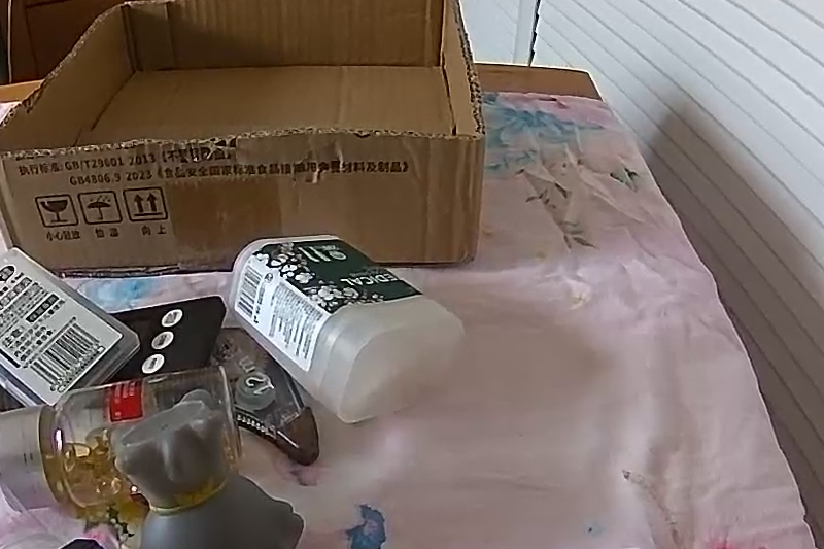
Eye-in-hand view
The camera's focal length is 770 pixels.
Operator: Would the black remote be left of centre in a horizontally flipped copy of this image? Answer in JSON.
Robot: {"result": "no"}
Operator: Which has less clearance from the photo's bottom edge, the grey figurine or the black remote? Answer in JSON.
Robot: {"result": "the grey figurine"}
Operator: If the white bottle @ column 336, row 321 is to end up where the grey figurine is now, must it go left or right in the camera view? Answer in JSON.
Robot: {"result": "left"}
Operator: Sweeping upward from the bottom border of the picture, would the grey figurine be reached after the black remote? Answer in JSON.
Robot: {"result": "no"}
Operator: If I poke the left side of the white bottle @ column 336, row 321, as seen in the image, does it move closer to the grey figurine? Answer in JSON.
Robot: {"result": "no"}
